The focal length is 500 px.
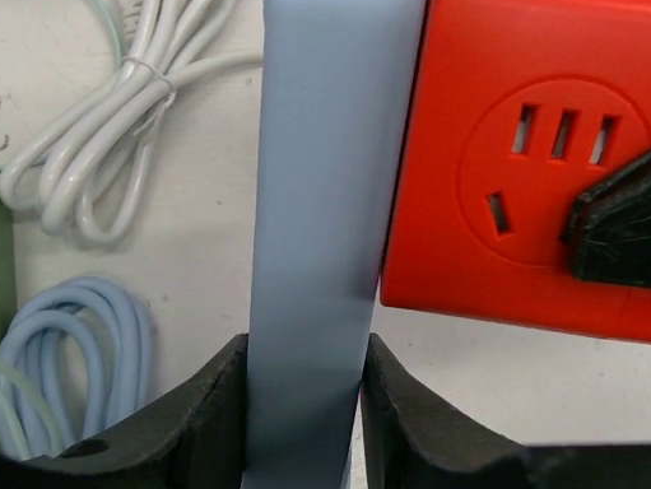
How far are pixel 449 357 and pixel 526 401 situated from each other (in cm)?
5.9

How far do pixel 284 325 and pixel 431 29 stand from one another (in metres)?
0.06

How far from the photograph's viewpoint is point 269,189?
0.09 m

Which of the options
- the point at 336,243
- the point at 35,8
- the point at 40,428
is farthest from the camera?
the point at 35,8

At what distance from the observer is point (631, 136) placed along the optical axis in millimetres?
76

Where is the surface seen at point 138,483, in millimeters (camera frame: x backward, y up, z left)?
(-59, -29, 23)

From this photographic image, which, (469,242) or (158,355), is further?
(158,355)

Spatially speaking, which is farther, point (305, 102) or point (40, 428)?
point (40, 428)

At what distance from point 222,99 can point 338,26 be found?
0.661 feet

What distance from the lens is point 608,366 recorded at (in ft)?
1.04

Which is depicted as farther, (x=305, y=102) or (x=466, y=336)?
(x=466, y=336)

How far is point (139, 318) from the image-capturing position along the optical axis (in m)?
0.22

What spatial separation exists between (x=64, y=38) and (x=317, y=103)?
8.70 inches

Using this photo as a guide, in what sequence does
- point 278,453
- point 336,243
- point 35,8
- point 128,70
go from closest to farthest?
point 336,243 < point 278,453 < point 128,70 < point 35,8

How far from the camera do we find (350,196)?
93 mm

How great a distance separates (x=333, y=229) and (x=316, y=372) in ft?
0.12

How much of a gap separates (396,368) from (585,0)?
79 mm

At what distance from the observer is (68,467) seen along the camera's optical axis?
6.4 cm

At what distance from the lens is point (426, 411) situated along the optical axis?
88 millimetres

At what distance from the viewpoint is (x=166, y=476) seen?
6.9 cm

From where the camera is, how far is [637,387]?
1.057 ft

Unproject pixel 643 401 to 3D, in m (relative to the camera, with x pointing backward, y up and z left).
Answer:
(-0.321, -0.105, -0.213)

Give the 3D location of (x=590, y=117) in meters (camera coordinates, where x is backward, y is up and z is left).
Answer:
(-0.076, 0.020, -0.041)
